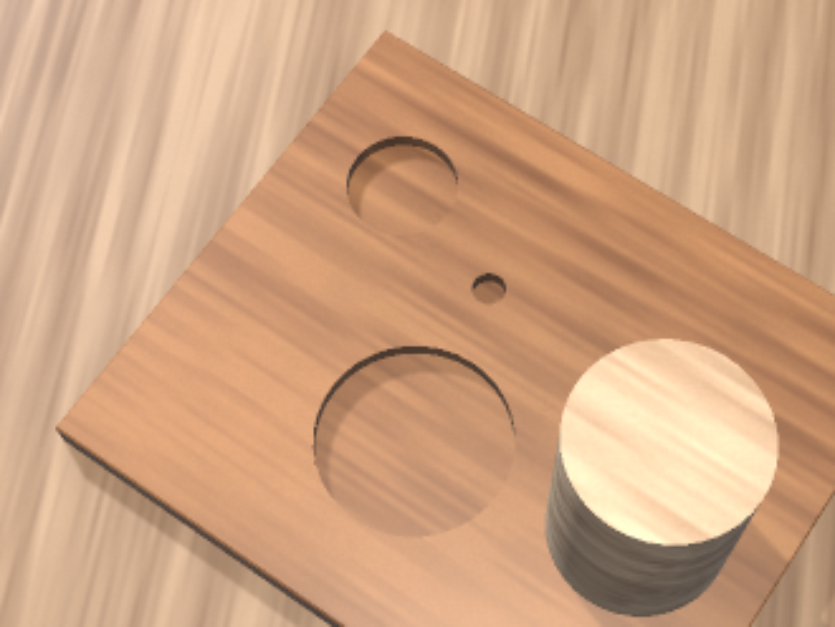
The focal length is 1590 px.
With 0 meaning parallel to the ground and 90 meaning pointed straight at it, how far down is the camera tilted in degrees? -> 66
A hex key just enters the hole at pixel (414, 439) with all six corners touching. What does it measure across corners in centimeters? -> 4
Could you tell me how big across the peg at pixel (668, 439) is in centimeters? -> 4
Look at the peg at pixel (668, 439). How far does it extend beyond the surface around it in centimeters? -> 5
